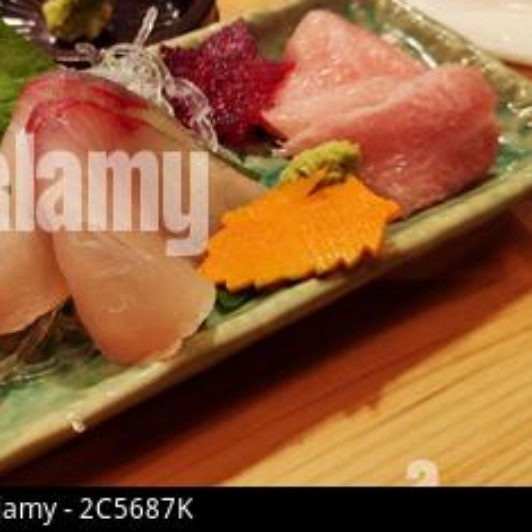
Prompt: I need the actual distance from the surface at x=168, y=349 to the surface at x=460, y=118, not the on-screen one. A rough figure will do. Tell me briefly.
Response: I'd say 12 cm.

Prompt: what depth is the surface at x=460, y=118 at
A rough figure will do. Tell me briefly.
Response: Roughly 38 cm.

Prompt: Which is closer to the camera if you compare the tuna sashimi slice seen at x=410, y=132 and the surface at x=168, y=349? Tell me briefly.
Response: The surface at x=168, y=349 is nearer.

